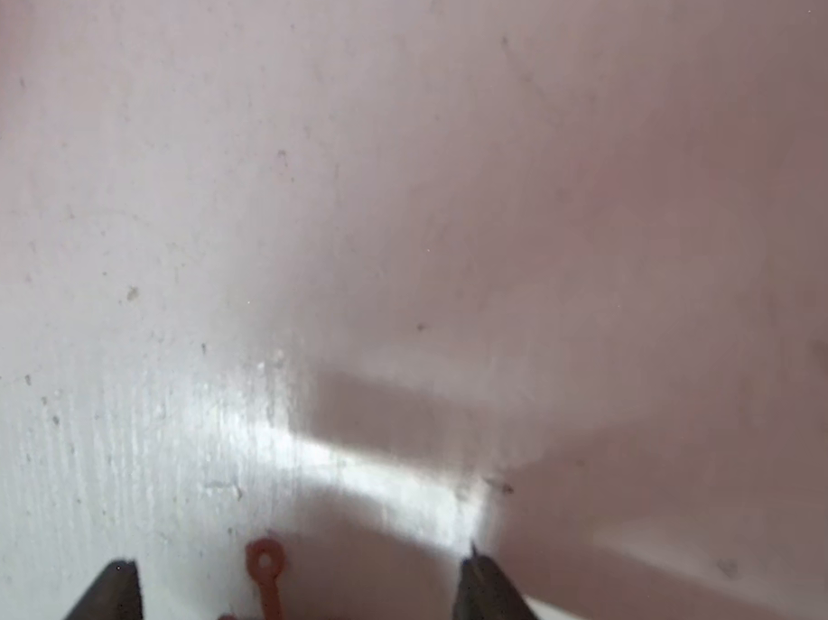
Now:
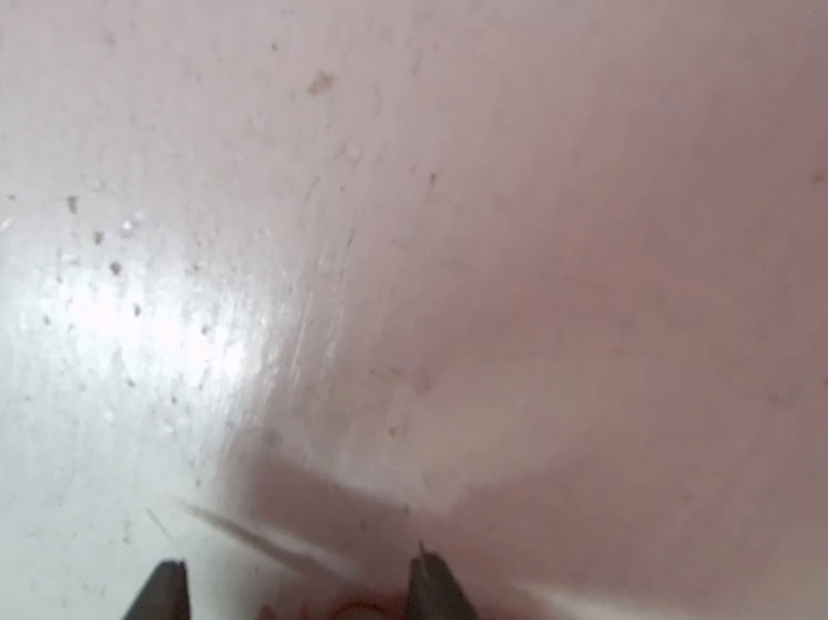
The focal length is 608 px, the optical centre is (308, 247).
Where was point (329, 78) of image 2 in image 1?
[133, 289]
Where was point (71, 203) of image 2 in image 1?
[26, 379]
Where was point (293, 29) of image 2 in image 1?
[109, 262]
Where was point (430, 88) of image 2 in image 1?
[186, 288]
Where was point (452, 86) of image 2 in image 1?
[197, 285]
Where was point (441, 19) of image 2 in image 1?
[180, 246]
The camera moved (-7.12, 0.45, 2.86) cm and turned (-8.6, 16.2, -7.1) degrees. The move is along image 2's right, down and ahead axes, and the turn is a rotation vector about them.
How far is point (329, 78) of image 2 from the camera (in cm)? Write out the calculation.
In image 1: (133, 289)
Lens distortion: small, but non-square pixels can throw off triangulation
Depth: about 8.0 cm
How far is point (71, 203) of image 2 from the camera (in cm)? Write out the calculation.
In image 1: (26, 379)
Lens distortion: small, but non-square pixels can throw off triangulation
Depth: about 9.5 cm
